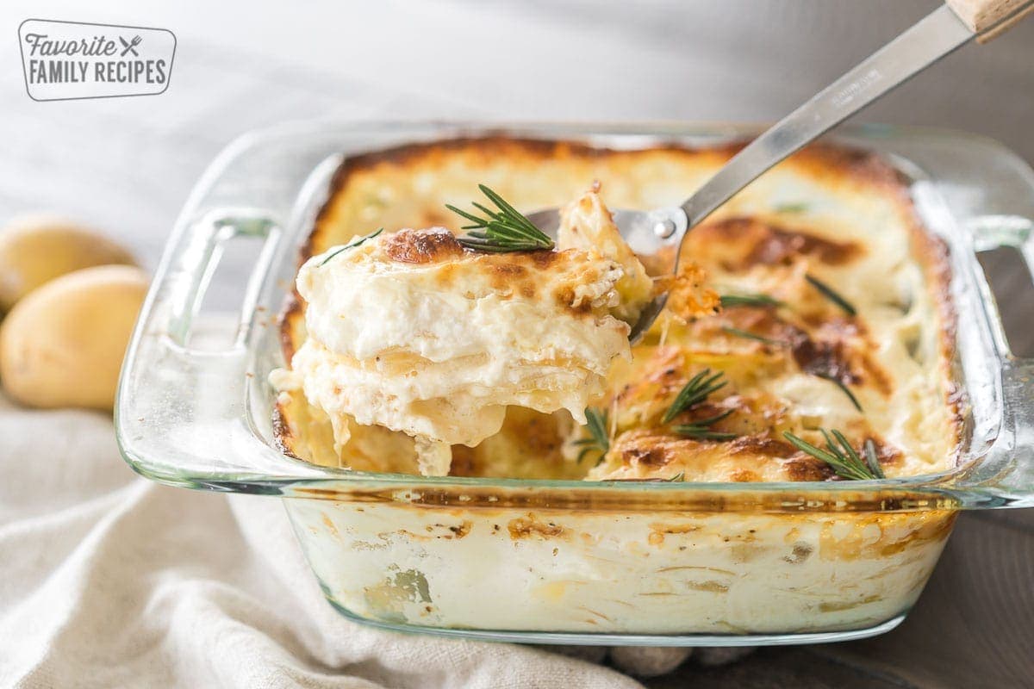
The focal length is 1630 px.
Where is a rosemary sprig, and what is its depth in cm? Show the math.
Location: (501, 227)
Edge pixels: (445, 207), (552, 245)
Span in pixels = sqrt((552 - 445)^2 + (245 - 207)^2) = 114 px
Actual span: about 3.2 cm
Distance = focal length * actual span / span in pixels = 1630 * 3.2 / 114 = 45.8 cm
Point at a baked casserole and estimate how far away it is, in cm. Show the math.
Location: (759, 415)
Edge pixels: (278, 441), (950, 374)
Span in pixels = sqrt((950 - 278)^2 + (441 - 374)^2) = 675 px
Actual span: about 20.3 cm
Distance = focal length * actual span / span in pixels = 1630 * 20.3 / 675 = 49.0 cm
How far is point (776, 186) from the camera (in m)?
0.586
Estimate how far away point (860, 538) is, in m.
0.446
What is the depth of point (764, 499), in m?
0.421
